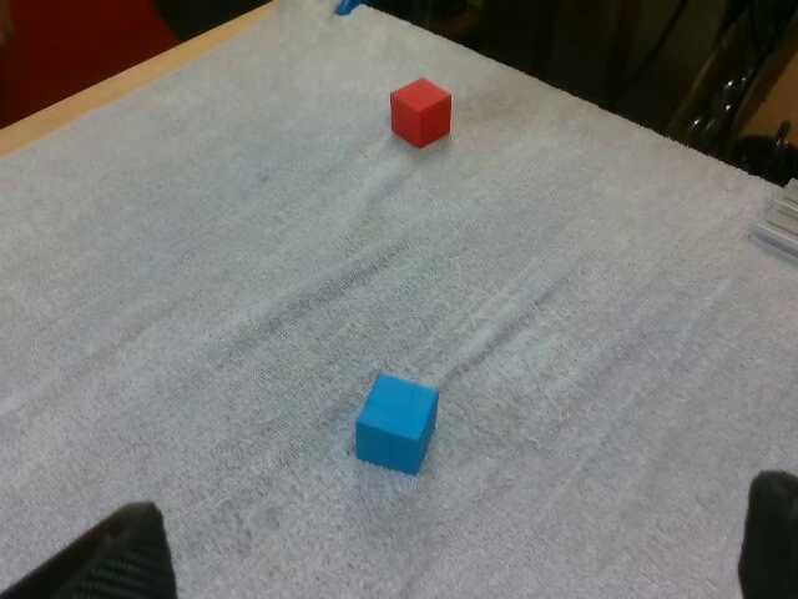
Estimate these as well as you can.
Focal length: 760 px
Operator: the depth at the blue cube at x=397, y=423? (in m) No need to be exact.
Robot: Approximately 0.41m
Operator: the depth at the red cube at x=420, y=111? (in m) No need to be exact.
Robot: Approximately 0.61m
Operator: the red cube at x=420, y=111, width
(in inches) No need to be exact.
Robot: Approximately 2in
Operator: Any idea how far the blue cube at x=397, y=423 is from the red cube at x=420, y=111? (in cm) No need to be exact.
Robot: Approximately 29cm
